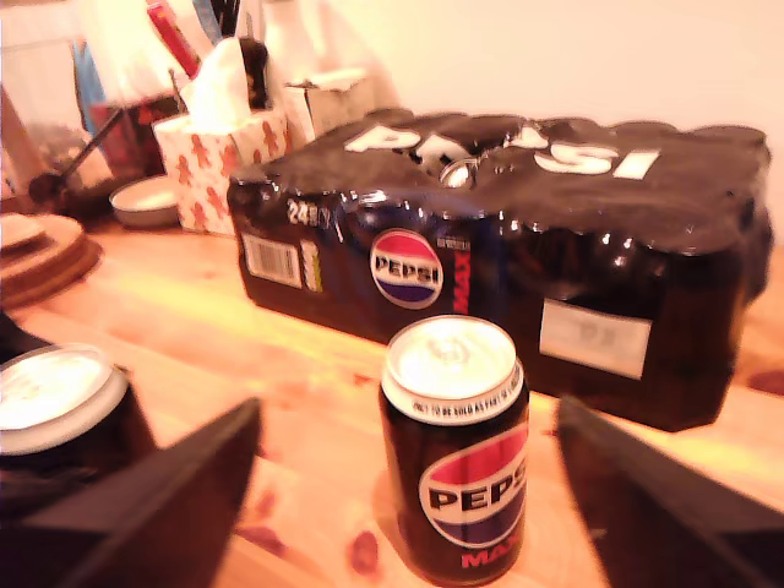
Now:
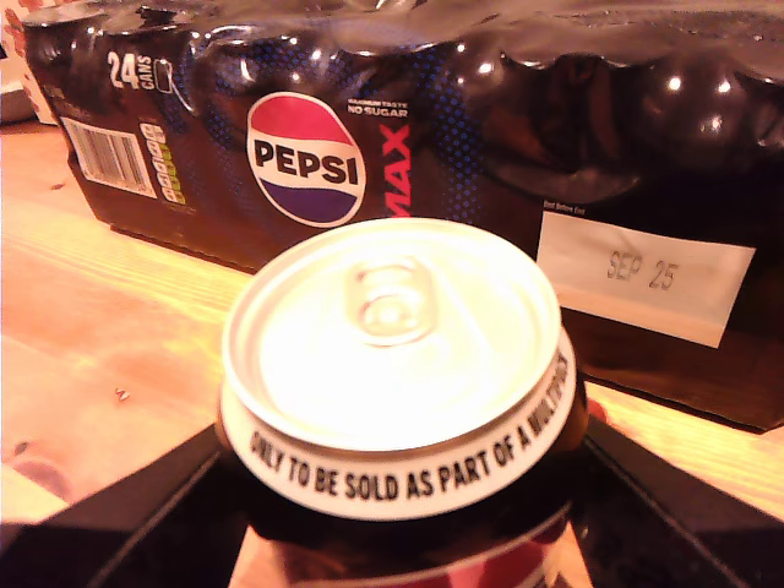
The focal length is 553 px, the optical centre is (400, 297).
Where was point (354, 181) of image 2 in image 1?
[436, 282]
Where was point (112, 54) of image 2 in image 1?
[293, 205]
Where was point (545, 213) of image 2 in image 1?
[545, 302]
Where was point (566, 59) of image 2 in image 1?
[553, 228]
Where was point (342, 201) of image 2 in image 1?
[427, 293]
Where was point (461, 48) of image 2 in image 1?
[500, 216]
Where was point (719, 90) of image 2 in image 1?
[626, 247]
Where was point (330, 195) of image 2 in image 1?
[420, 289]
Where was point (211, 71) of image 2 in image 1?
[356, 218]
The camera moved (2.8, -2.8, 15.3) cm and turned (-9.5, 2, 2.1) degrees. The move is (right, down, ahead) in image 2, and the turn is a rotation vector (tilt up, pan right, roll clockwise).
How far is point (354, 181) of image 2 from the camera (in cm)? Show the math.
In image 1: (436, 282)
Lens distortion: small
Corrected for the turn = (436, 282) rotated by (9.5, -2, -2.1) degrees = (415, 188)
Disparity in x = 415 − 354 = 61 px
Pixels from centre = 415 − 400 = 15 px
Depth = (focal length × move right − pixels from centre × move ahead) / disparity = (553 × 2.8 − 15 × 15.3) / 61 = (1548.4 − 229.5) / 61 = 1318.9 / 61 = 21.6 cm
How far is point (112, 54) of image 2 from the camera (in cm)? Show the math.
In image 1: (293, 205)
Lens distortion: small
Corrected for the turn = (293, 205) rotated by (9.5, -2, -2.1) degrees = (263, 111)
Disparity in x = 263 − 112 = 151 px
Pixels from centre = 263 − 400 = -137 px
Depth = (focal length × move right − pixels from centre × move ahead) / disparity = (553 × 2.8 − (-137) × 15.3) / 151 = (1548.4 − (-2096.1)) / 151 = 3644.5 / 151 = 24.1 cm
